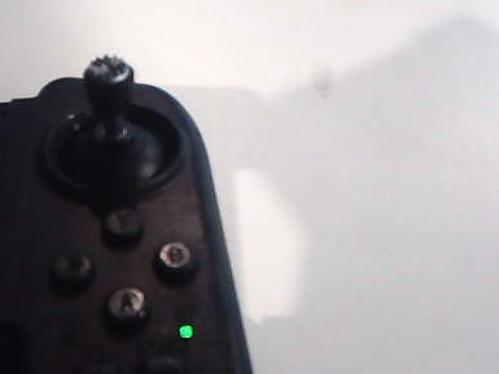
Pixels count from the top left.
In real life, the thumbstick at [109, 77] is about 17 mm long.
